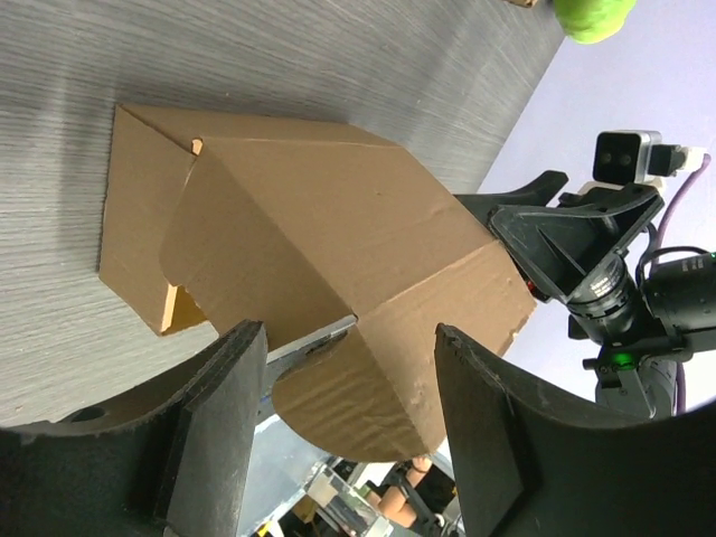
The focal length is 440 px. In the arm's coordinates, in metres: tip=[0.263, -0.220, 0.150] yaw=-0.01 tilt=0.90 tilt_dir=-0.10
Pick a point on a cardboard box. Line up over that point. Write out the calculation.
Cardboard box: pixel (294, 224)
Going straight down, the gripper lands at: (294, 285)
Gap right in the image ≈ 0.016 m
Gap up in the image ≈ 0.009 m
Image right, in the arm's axes = (cos(yaw), sin(yaw)) = (cos(-0.01), sin(-0.01)) = (1.000, -0.010)
Image up, in the arm's axes = (-sin(yaw), cos(yaw)) = (0.010, 1.000)
Move = gap right × image right + gap up × image up = 0.016 × (1.000, -0.010) + 0.009 × (0.010, 1.000) = (0.016, 0.009) m
New position = tip + move = (0.263, -0.220) + (0.016, 0.009) = (0.279, -0.211) m
Distance to move = √(0.016² + 0.009²) = 0.018 m
Lined up before moving (within 0.02 m)? 0.018 < 0.02, so yes
